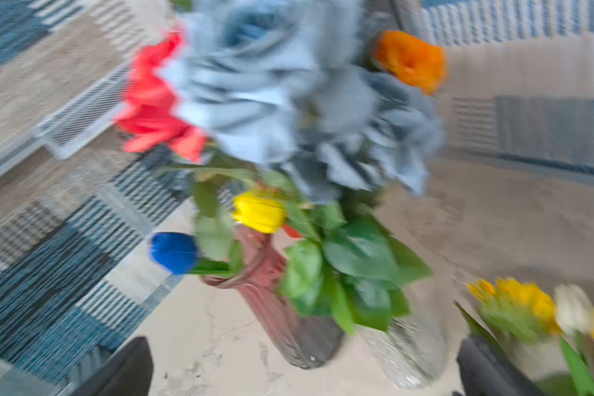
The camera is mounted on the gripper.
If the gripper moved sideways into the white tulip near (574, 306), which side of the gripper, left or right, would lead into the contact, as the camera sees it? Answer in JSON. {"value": "right"}
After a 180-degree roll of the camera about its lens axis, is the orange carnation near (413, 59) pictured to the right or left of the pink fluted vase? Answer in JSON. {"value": "left"}
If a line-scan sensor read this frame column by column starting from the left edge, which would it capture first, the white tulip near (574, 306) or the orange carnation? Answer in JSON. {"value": "the orange carnation"}
